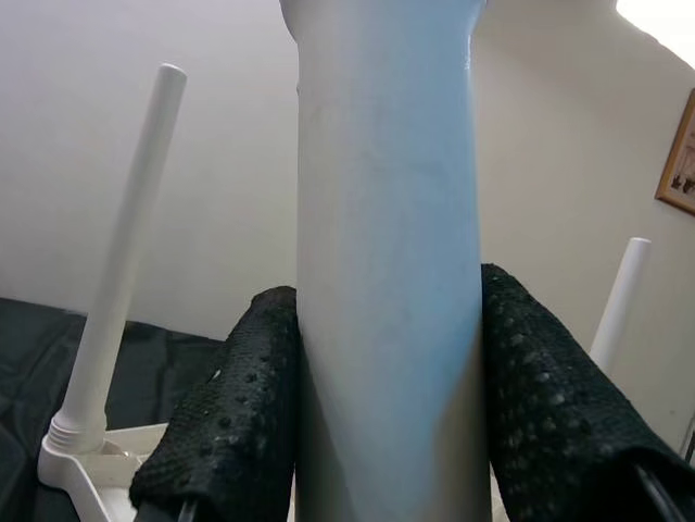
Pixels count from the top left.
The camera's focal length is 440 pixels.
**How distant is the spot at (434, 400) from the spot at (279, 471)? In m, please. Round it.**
It comes to 0.03 m.

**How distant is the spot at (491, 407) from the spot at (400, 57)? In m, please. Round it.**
It comes to 0.06 m.

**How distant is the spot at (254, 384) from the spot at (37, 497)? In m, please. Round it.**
It comes to 0.47 m.

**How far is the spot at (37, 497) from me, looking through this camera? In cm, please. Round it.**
It's 40 cm away.

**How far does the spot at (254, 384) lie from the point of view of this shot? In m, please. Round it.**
Its depth is about 0.06 m.

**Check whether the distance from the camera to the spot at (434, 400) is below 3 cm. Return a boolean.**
false

